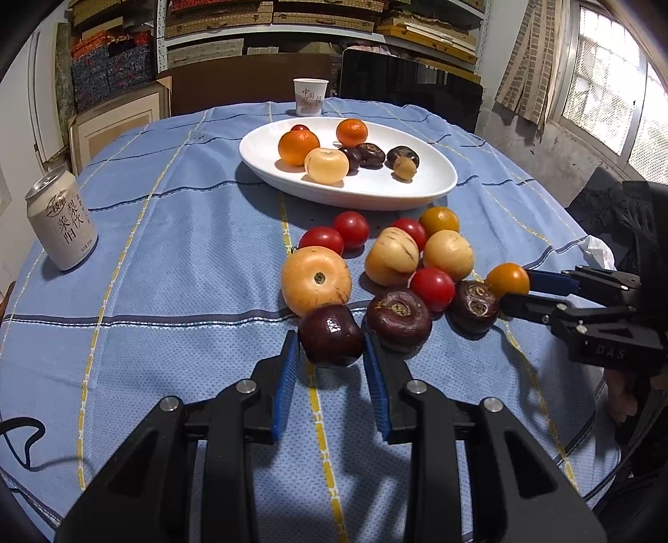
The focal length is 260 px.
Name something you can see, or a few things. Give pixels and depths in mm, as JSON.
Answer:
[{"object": "dark plum", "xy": [330, 334], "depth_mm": 112}]

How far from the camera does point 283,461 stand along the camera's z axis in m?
0.100

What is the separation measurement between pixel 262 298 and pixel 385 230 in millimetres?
94

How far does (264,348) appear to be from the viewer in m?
0.142

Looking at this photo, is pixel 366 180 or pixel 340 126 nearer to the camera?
pixel 366 180

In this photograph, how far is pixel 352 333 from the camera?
4.54 inches

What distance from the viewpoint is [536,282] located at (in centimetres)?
16.8

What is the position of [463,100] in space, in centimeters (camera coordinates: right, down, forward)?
(85.9, -112.8, 121.0)

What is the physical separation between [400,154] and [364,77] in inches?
44.79

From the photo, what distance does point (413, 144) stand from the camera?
33.0cm

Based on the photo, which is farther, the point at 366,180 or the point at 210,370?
the point at 366,180

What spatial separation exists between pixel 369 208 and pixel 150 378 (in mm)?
206

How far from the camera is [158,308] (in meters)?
0.149

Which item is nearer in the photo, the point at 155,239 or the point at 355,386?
the point at 355,386

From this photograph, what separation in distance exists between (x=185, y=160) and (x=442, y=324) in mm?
368

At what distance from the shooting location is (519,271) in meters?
0.159

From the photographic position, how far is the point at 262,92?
1.016 metres

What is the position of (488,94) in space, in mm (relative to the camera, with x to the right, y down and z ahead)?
(1084, -1236, 1174)
